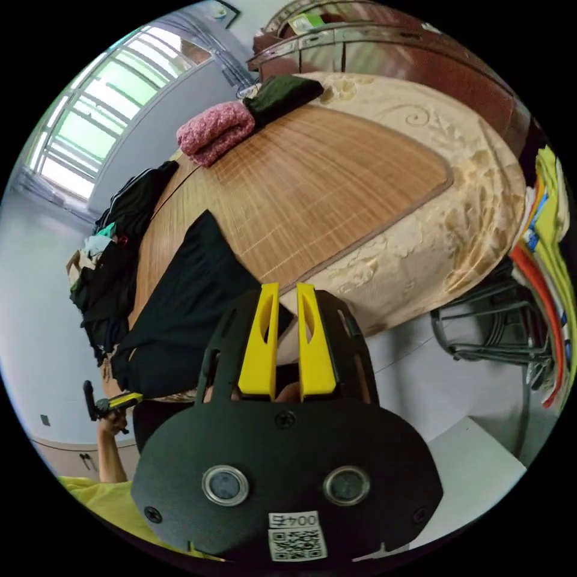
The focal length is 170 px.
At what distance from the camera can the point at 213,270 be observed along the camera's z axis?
0.374 meters

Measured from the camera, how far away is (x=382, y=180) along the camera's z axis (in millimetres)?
260

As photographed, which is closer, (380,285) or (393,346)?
(380,285)

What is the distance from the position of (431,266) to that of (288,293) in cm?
26.6

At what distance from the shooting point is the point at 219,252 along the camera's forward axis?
38.1 cm

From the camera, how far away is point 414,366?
69.1 centimetres

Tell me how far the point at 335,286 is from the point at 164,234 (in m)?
0.754

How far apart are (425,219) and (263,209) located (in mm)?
340

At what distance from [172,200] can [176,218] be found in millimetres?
228

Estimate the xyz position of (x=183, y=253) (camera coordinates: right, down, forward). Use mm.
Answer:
(-330, -118, 451)

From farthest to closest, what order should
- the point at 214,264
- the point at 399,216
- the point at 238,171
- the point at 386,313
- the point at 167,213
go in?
the point at 167,213 → the point at 238,171 → the point at 214,264 → the point at 386,313 → the point at 399,216

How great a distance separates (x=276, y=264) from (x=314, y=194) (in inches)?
6.89

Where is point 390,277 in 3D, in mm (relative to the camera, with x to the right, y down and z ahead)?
(165, -24, 241)

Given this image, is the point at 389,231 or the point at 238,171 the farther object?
the point at 238,171

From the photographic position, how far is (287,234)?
0.319 meters

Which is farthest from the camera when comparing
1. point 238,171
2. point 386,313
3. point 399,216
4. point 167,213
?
point 167,213

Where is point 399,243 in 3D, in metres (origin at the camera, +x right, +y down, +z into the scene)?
(0.179, -0.078, 0.230)

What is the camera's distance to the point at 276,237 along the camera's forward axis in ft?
1.079

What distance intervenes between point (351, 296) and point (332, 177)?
0.869ft

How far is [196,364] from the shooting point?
13.63 inches

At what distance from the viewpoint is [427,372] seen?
65.0 cm

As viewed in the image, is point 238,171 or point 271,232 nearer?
point 271,232

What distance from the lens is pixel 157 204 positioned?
30.72 inches
